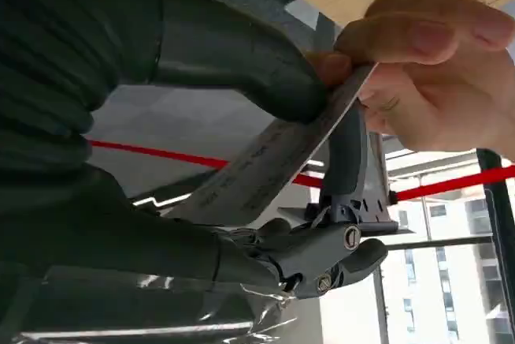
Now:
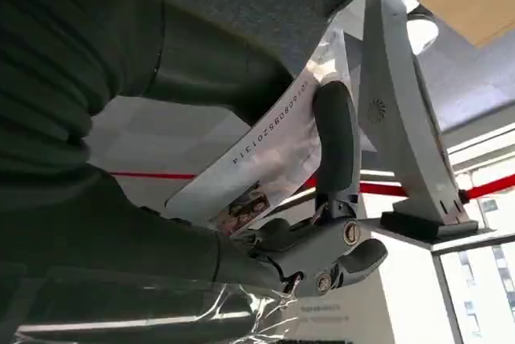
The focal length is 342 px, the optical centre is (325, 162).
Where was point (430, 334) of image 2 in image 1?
[366, 327]
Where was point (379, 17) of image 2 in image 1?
hidden
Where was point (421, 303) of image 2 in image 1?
[362, 296]
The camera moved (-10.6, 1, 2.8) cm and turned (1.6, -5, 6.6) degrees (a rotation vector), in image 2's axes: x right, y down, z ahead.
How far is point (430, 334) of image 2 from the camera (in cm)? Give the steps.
Match in image 1: (366, 327)
Lens distortion: small
With the camera's turn undone = (366, 327) rotated by (-1.6, 5, -6.6) degrees = (417, 334)
Parallax in x = 417 - 430 = -13 px
Pixels from centre = 417 - 325 = 92 px
Depth = (focal length * move right - pixels from centre * move ahead) / parallax = (342 * (-10.6) - 92 * 2.8) / (-13) = (-3625.2 - 257.6) / (-13) = -3882.8 / (-13) = 298.7 cm
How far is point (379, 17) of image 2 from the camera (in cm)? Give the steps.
Match in image 1: hidden, so can't triangulate
Depth: about 135.4 cm
